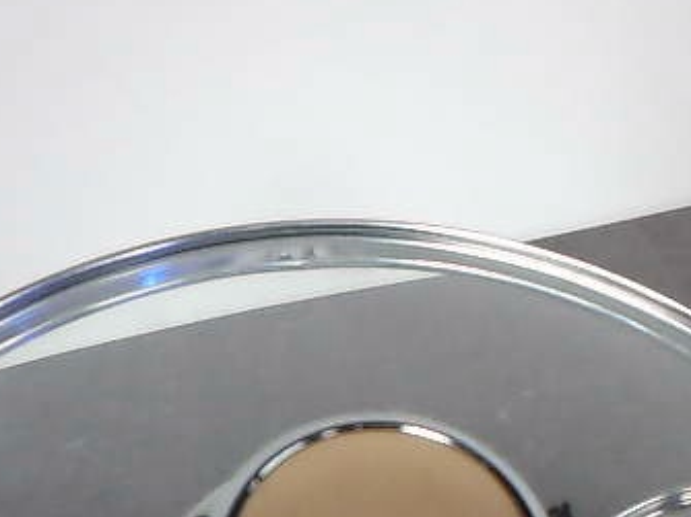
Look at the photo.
> Find the distance between pixel (203, 83) and the camera.
[A] 29.8 inches
[B] 14.5 inches
[A] 29.8 inches
> How far away from the viewer does pixel (572, 287) sit?
[A] 13.0 inches
[B] 8.1 inches
[C] 5.0 inches
[D] 21.0 inches
[B] 8.1 inches
> distance camera pixel (683, 435)
[A] 25.1 inches
[B] 13.9 inches
[A] 25.1 inches
